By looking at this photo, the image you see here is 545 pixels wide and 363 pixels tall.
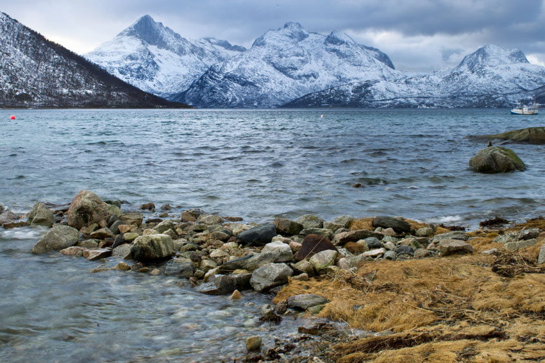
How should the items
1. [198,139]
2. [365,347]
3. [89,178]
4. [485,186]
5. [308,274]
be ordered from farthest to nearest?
1. [198,139]
2. [89,178]
3. [485,186]
4. [308,274]
5. [365,347]

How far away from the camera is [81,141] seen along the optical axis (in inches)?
1648

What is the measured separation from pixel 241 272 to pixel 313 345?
2958 millimetres

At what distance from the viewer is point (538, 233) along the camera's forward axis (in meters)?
9.57

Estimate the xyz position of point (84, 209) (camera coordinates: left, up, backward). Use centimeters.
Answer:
(465, -71, -1268)

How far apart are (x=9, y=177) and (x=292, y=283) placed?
57.4ft

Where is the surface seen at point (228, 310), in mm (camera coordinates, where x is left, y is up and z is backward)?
(627, -1951, -7225)

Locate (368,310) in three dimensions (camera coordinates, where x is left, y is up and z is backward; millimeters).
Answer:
(-1359, -1820, -6445)

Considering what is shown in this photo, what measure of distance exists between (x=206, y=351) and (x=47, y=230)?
26.5 ft

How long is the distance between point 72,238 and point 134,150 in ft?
79.0

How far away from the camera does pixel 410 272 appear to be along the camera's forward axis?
7765mm

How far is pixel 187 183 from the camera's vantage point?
20.0 metres

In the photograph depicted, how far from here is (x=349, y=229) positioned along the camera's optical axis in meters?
11.8

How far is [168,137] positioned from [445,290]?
43.9 metres

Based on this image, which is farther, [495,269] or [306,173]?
[306,173]

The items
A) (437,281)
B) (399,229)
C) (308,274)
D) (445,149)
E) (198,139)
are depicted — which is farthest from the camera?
(198,139)

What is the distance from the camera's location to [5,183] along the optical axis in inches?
787

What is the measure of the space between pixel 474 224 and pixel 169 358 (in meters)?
9.45

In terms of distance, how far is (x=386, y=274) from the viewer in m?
7.83

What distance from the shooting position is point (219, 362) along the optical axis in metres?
5.60

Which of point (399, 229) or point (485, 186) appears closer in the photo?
point (399, 229)

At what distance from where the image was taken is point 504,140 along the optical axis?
38.4 metres
